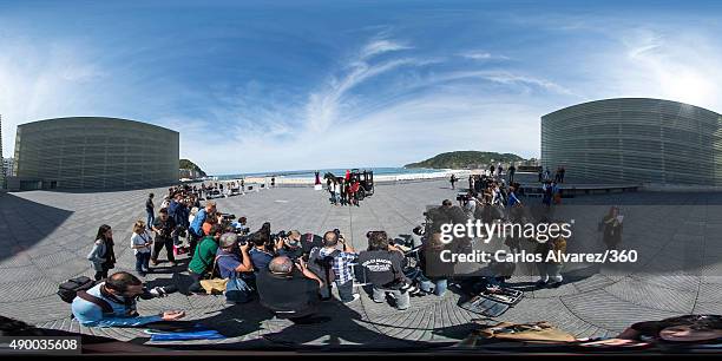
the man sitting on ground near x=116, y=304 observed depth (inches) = 91.0
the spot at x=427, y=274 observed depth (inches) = 104.4
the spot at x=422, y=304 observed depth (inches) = 100.0
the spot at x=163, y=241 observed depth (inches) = 110.6
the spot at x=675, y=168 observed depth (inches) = 134.2
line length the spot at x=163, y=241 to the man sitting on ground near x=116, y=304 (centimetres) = 63.0
